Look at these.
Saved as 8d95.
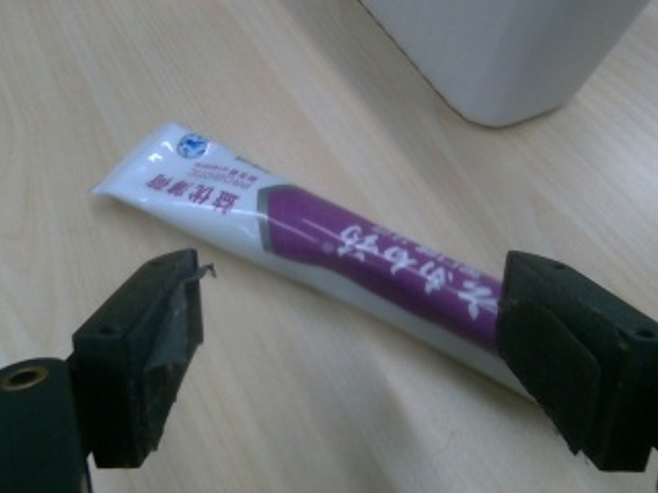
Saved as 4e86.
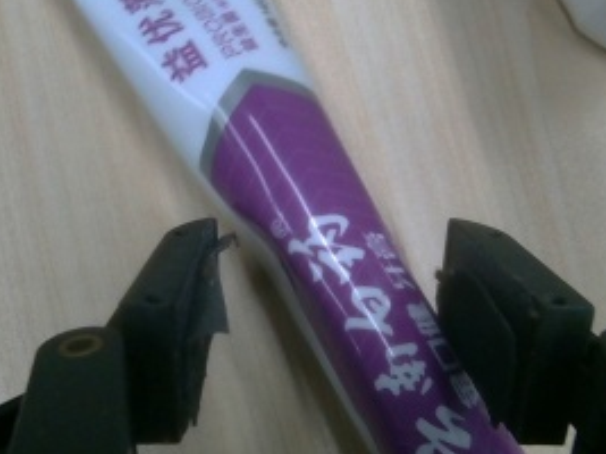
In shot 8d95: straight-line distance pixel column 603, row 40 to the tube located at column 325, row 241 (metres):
0.140
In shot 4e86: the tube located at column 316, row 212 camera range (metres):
0.094
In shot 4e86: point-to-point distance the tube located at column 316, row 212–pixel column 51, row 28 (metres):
0.085
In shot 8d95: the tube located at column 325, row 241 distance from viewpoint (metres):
0.143
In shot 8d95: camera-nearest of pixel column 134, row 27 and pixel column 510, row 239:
pixel column 510, row 239
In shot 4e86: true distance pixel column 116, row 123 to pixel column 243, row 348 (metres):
0.063
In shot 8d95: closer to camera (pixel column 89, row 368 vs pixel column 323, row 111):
pixel column 89, row 368
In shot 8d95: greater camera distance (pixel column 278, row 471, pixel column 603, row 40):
pixel column 603, row 40
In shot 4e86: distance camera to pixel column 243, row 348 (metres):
0.118
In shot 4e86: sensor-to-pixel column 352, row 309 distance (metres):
0.090
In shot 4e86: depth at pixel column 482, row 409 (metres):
0.078
